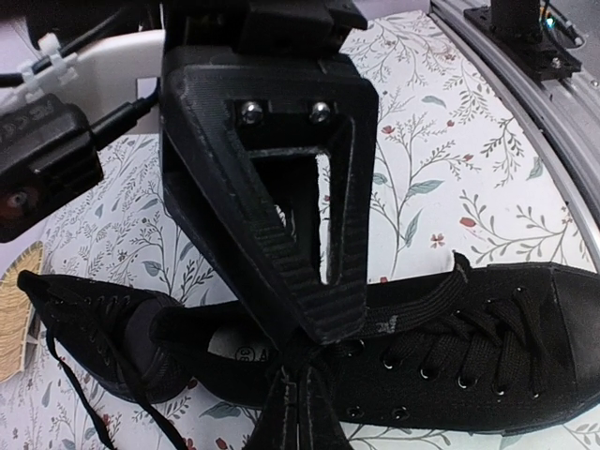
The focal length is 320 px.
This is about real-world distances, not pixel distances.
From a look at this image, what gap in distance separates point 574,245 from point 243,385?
0.213m

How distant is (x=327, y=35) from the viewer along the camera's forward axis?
87 millimetres

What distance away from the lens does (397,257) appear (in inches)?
7.86

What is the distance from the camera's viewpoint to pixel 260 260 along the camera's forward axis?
0.077 m

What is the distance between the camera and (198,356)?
137mm

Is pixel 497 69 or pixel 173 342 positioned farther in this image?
pixel 497 69

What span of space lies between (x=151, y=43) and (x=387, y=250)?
17.8 centimetres

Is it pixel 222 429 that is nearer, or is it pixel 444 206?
pixel 222 429

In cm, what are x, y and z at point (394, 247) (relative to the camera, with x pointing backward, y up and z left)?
(-20.5, -1.8, -6.4)

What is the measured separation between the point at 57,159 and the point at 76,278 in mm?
233

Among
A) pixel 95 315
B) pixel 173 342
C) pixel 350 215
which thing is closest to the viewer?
pixel 350 215

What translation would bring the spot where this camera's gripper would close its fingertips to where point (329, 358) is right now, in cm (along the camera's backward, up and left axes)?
(-2.9, -0.5, -1.3)

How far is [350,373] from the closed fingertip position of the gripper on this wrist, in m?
0.035

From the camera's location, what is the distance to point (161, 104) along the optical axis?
3.24 inches

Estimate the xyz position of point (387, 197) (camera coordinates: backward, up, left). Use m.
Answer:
(-0.230, 0.017, -0.067)

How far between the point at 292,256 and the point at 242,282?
0.038 m

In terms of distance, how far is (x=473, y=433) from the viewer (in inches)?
4.75

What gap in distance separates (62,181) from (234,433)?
172 millimetres

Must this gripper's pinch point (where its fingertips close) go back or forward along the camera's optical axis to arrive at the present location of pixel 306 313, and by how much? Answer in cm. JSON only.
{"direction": "back", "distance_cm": 1.7}

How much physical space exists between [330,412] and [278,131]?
0.075 meters

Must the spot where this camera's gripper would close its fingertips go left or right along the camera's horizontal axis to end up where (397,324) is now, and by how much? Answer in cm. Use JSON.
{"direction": "right", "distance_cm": 3.8}

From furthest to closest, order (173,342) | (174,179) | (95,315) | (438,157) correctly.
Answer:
(438,157), (95,315), (173,342), (174,179)

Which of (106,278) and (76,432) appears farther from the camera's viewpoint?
(106,278)

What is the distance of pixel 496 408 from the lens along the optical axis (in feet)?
0.317

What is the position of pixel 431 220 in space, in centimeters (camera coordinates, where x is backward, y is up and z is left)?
(-20.5, 0.0, -9.1)

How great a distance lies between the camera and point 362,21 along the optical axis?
3.53 inches

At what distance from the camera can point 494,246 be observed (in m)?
0.176
